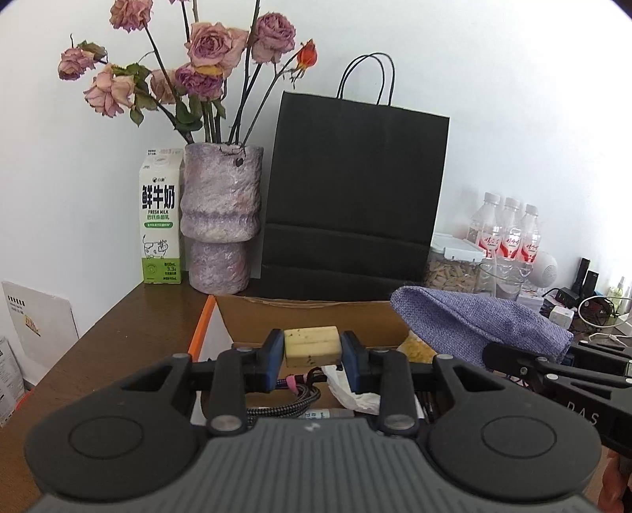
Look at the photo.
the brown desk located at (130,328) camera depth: 34.4cm.
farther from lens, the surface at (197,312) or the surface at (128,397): The surface at (197,312).
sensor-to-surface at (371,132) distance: 39.2cm.
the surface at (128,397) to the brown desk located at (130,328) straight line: 35.3cm.
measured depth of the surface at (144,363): 28.8cm.
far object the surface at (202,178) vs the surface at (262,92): The surface at (262,92).
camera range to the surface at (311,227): 43.3cm.
